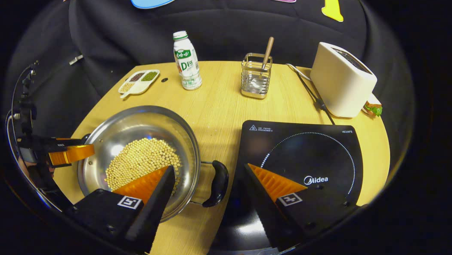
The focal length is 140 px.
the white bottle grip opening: 6.2 cm
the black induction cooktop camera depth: 18.1 cm
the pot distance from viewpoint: 28.8 cm
